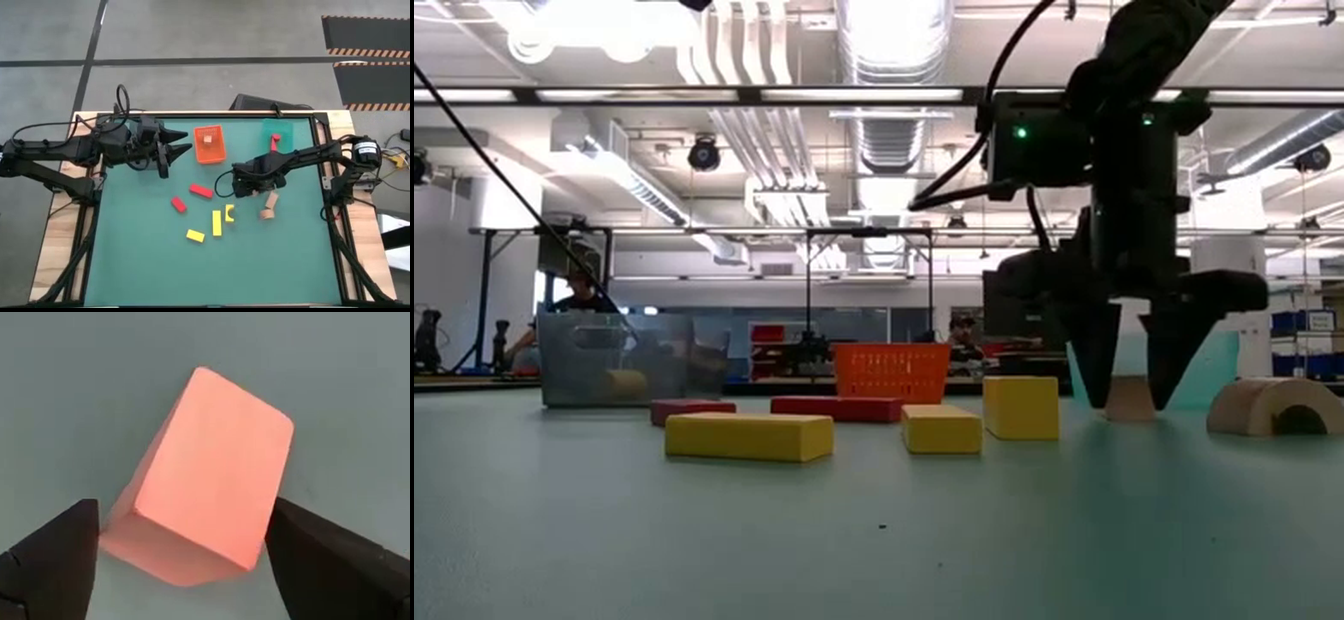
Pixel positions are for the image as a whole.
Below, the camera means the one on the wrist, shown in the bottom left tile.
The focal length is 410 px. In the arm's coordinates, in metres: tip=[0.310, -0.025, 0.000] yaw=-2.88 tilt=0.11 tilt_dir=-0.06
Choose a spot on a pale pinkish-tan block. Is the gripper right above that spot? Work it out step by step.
Pale pinkish-tan block: at (207, 473)
Where the gripper would land: (192, 520)
Offset right in the picture ≈ 0.003 m
Offset up in the picture ≈ 0.021 m
Picture right, in the arm's axes = (cos(yaw), sin(yaw)) = (cos(-2.88), sin(-2.88)) = (-0.966, -0.259)
Picture up, in the arm's axes = (-sin(yaw), cos(yaw)) = (0.259, -0.966)
Move = offset right · picture right + offset up · picture up = 0.003 · (-0.966, -0.259) + 0.021 · (0.259, -0.966) = (0.003, -0.021) m
New position = tip + move = (0.310, -0.025) + (0.003, -0.021) = (0.313, -0.046) m
Length of the move = √(0.003² + (-0.021)²) = 0.021 m
Lined up (within 0.02 m)? 0.021 ≥ 0.02, so no
